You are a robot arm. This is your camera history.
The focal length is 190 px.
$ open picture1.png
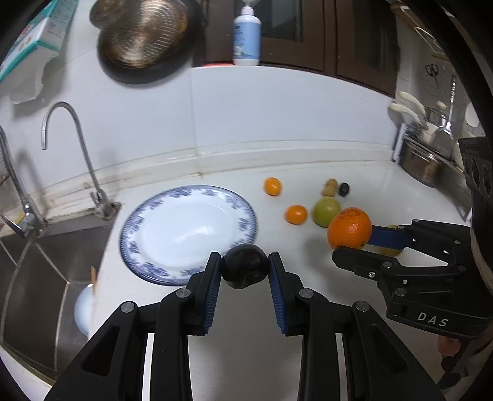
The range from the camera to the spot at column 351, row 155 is 0.50 meters.
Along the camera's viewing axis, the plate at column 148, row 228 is 0.28 meters out.
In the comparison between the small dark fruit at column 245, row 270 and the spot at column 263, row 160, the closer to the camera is the small dark fruit at column 245, row 270.
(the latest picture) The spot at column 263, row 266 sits 0.11 meters from the camera.
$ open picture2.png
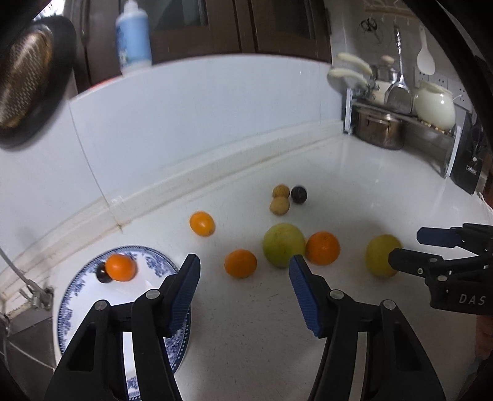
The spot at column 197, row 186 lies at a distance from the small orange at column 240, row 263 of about 0.21 meters.
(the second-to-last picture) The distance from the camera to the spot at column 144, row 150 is 0.37 meters.
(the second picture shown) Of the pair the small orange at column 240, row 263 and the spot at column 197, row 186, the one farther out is the spot at column 197, row 186.
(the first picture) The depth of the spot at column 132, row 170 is 0.38 meters.
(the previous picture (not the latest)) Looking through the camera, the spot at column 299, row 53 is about 0.36 meters away.
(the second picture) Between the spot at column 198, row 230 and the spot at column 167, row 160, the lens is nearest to the spot at column 198, row 230.
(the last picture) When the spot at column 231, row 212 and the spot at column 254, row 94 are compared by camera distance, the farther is the spot at column 254, row 94.
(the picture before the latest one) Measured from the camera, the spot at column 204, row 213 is 0.31 meters away.
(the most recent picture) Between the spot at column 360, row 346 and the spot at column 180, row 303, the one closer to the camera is the spot at column 180, row 303.
